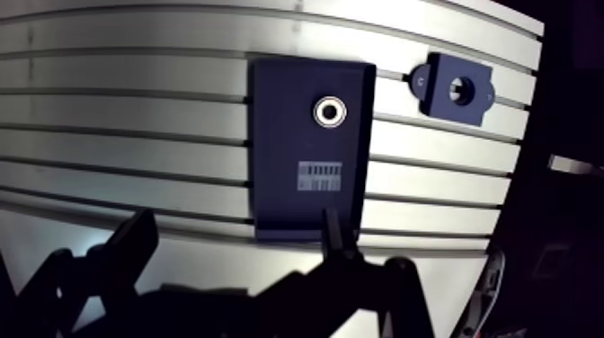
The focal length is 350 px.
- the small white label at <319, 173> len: 5.1 centimetres.
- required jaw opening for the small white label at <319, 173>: 3.5 centimetres.
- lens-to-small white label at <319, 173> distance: 40.2 centimetres.
